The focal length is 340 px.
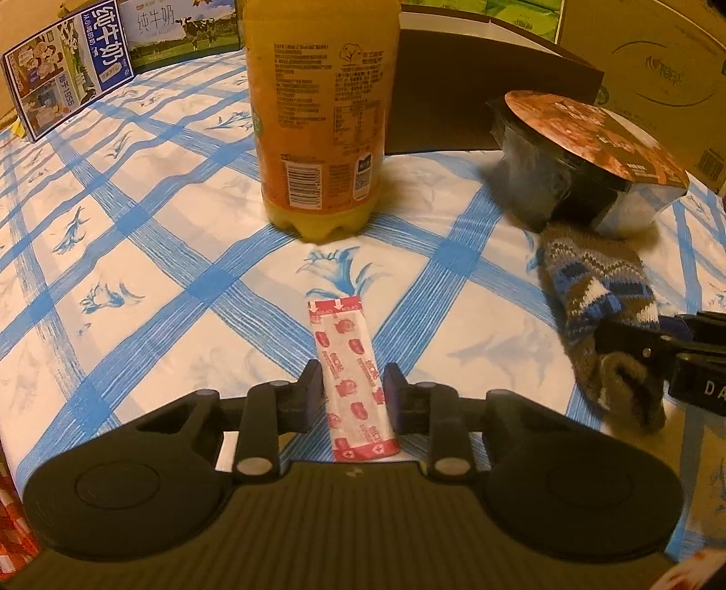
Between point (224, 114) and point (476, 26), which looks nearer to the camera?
point (224, 114)

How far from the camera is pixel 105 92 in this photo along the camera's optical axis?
0.494 meters

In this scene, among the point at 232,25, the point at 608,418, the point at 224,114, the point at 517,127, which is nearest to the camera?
the point at 608,418

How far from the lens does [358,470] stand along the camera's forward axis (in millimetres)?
60

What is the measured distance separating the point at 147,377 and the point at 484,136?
1.130 feet

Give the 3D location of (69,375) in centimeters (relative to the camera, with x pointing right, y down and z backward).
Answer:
(-18.3, 5.7, -15.4)

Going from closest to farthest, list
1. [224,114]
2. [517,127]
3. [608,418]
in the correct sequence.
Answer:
[608,418] → [517,127] → [224,114]

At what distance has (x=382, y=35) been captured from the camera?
135mm

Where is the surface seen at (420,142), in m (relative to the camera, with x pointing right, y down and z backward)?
(0.062, -0.135, -0.291)

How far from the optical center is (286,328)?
0.186 m

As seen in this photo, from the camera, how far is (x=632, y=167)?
0.160 m

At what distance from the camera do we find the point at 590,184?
169 millimetres

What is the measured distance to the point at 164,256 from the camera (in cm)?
21.5

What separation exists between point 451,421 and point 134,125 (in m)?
0.507

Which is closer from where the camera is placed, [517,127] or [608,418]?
[608,418]

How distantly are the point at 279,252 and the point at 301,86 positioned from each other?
0.361ft

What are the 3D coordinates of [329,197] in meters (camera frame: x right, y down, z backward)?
(-0.015, -0.055, -0.202)

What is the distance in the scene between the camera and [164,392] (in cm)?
15.8

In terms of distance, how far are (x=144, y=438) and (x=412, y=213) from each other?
0.227 metres

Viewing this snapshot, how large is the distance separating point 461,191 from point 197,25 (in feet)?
2.292

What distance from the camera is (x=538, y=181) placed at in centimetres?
20.3

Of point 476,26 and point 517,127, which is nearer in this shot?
point 517,127

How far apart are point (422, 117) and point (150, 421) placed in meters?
0.291
